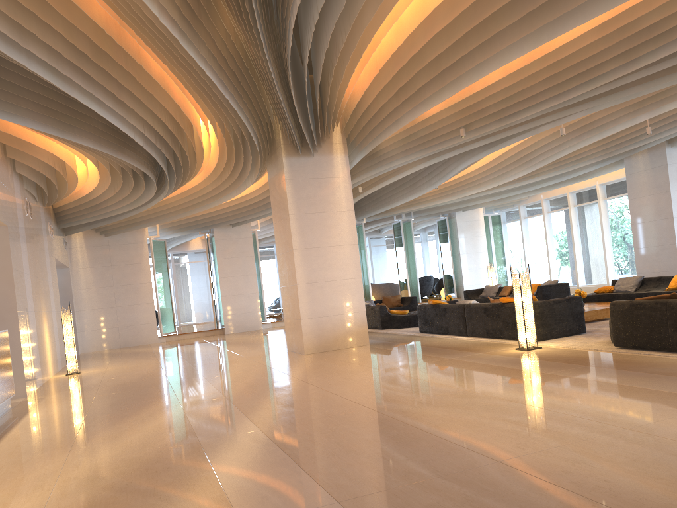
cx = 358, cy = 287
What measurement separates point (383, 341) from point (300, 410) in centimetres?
571

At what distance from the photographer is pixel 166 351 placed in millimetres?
14793

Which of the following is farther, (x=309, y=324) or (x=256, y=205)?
(x=256, y=205)

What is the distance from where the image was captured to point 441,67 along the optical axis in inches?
288

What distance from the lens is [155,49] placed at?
6.54m

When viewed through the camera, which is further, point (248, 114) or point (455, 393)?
point (248, 114)

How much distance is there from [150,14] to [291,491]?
4.12m

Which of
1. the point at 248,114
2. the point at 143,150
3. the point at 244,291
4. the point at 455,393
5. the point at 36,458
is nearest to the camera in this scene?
the point at 36,458

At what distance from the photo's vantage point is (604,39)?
7.42 m

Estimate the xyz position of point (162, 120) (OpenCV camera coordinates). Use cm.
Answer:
(-279, -239, 835)

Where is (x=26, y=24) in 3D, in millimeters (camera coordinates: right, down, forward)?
(-2902, -2304, 5125)

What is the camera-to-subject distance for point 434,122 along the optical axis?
10408 mm

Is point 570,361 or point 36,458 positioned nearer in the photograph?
point 36,458

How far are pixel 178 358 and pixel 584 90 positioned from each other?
30.2ft

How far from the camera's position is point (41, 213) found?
1280 centimetres

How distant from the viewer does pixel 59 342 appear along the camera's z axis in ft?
43.3

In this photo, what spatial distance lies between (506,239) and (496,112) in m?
15.0

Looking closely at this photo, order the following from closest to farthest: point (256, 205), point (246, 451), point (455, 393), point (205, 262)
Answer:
point (246, 451)
point (455, 393)
point (256, 205)
point (205, 262)

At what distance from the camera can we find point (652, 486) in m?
2.81

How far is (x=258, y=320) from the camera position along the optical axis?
19.8m

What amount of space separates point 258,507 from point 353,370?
4.73 metres

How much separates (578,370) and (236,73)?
5.08 m

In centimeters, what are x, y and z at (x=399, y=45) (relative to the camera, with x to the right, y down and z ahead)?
(52, -309, 750)
